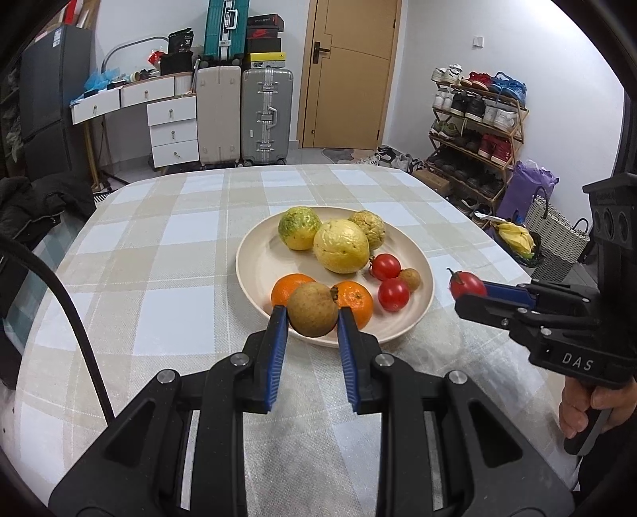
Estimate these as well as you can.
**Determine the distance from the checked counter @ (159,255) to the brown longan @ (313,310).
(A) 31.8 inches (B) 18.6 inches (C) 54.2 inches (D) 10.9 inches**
D

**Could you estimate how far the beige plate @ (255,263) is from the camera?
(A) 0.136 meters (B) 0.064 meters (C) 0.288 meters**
C

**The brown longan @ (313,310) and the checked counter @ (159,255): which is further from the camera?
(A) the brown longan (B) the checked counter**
B

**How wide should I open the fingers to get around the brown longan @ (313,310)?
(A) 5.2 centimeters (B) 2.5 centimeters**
B

